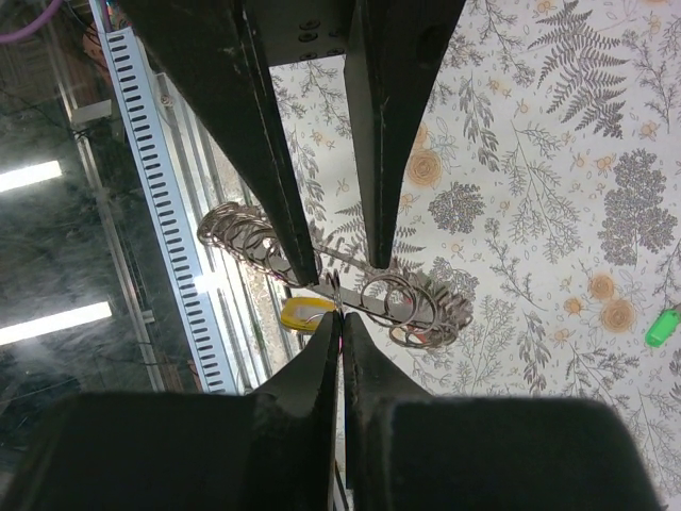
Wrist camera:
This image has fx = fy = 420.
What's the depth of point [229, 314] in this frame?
The camera is 49.3 centimeters from point [229, 314].

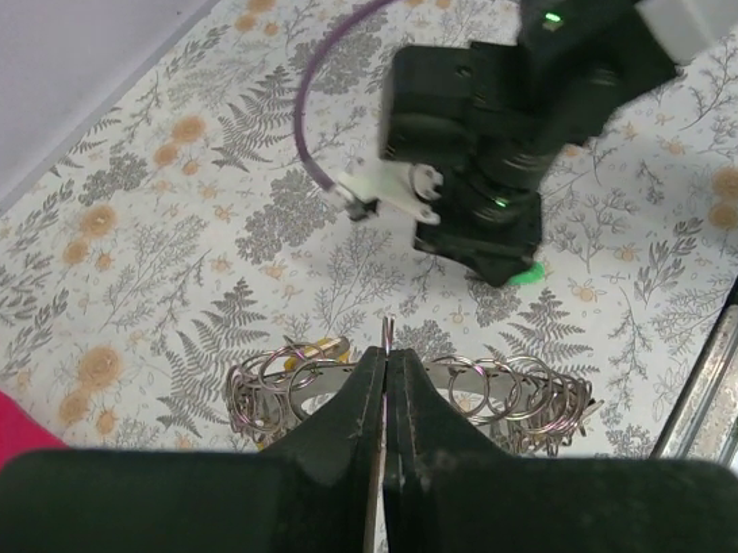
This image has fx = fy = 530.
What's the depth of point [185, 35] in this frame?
The camera is 70.0 centimeters from point [185, 35].

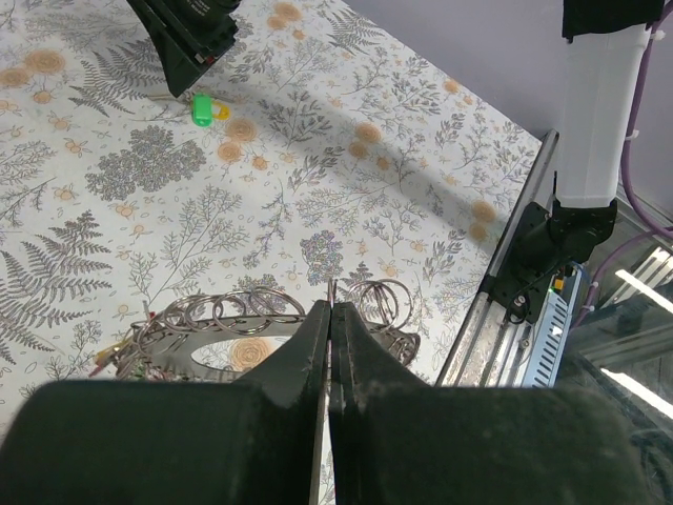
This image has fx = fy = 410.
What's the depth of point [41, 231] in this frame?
The camera is 39.2 centimeters from point [41, 231].

